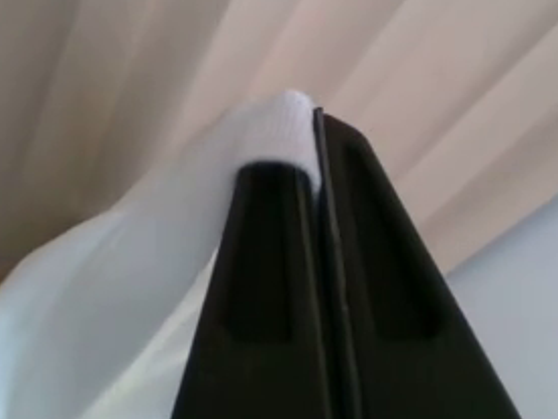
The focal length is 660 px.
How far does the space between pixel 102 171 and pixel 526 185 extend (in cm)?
66.0

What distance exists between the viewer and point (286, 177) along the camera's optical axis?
11.2cm

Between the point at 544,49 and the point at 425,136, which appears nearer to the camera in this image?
the point at 544,49

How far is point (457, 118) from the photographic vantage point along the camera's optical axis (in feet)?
3.002

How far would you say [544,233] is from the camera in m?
1.073

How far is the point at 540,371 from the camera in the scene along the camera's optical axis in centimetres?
101.4

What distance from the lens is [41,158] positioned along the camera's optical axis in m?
0.967

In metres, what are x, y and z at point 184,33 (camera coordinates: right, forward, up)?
(-0.116, 0.797, 0.217)

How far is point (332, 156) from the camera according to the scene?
0.375 ft

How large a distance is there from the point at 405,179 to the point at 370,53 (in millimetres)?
269

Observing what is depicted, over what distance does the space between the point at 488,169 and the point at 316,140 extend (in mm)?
957

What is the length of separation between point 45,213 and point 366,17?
2.161 ft

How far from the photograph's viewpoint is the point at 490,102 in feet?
2.891

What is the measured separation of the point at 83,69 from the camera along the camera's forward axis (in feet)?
2.746

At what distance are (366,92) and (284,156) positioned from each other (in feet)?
2.567

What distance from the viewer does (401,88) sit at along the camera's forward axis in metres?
0.866

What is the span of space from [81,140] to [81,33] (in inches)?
9.48

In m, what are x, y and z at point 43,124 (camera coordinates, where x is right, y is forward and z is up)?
(-0.325, 0.895, 0.118)

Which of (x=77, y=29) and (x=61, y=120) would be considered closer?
(x=77, y=29)

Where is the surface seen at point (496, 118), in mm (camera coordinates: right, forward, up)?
(297, 909, 126)
